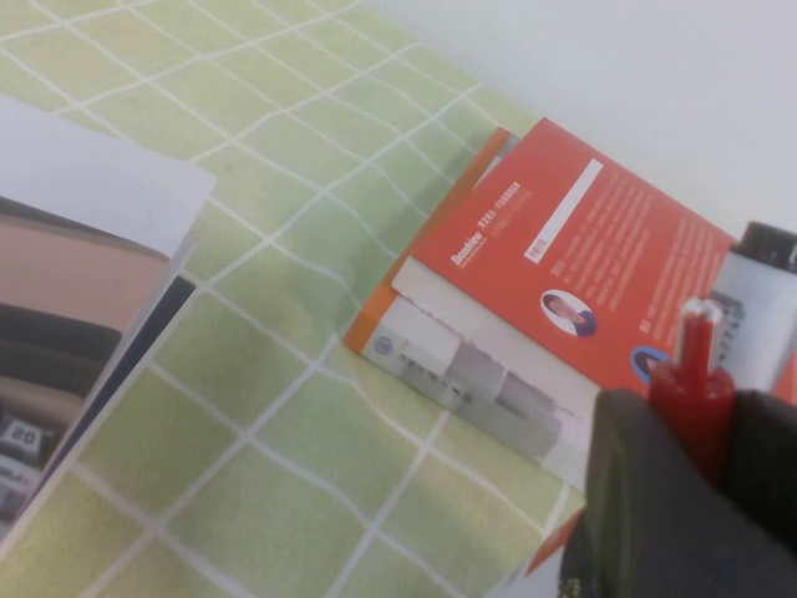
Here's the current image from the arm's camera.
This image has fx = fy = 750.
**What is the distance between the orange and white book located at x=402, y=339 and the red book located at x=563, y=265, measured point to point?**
3.1 inches

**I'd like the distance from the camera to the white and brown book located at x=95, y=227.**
8.6 inches

